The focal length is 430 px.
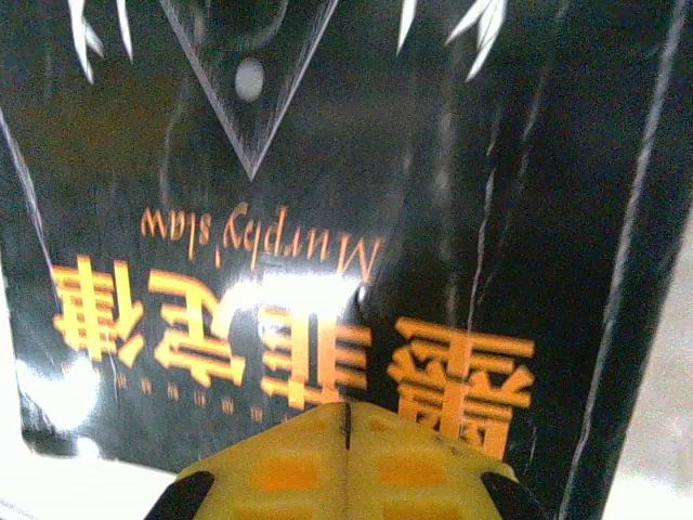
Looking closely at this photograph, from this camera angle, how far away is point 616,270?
0.070m

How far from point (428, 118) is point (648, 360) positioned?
0.060m

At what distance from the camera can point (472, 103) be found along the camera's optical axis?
70 millimetres

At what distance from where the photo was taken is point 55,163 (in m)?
0.103

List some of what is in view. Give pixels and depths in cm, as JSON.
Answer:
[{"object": "glossy black book", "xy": [326, 217], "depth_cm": 8.3}]

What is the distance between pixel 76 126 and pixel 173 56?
33 millimetres

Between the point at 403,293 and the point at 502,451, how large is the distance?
0.124 ft

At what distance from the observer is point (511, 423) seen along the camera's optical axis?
3.25 inches

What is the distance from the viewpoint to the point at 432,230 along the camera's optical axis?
0.254 feet

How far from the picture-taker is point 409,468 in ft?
0.226

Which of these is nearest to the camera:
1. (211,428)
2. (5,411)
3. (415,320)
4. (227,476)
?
(227,476)

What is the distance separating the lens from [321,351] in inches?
3.63

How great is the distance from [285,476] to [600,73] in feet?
0.253

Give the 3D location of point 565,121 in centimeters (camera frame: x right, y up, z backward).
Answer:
(3.5, 2.2, -6.7)

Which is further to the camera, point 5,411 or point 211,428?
point 5,411

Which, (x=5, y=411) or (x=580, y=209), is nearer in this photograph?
(x=580, y=209)

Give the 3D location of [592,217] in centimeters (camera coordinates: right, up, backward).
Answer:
(4.0, 0.8, -6.9)

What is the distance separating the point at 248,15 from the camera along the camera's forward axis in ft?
0.254
